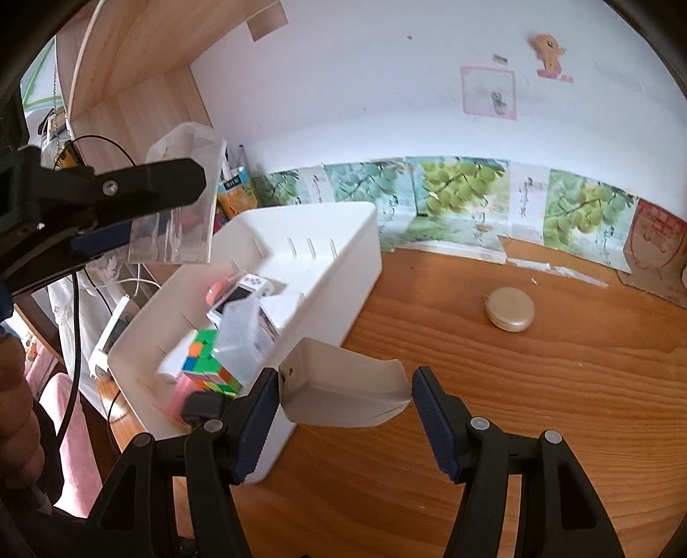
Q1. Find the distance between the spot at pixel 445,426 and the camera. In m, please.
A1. 0.073 meters.

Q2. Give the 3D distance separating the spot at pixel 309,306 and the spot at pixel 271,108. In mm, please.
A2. 414 millimeters.

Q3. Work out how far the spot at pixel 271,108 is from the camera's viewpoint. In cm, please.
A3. 37.4 centimeters.

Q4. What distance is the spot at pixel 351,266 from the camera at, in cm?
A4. 25.0 centimeters.

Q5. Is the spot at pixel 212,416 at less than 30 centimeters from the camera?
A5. Yes.

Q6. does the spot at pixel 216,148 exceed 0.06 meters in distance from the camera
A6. Yes.

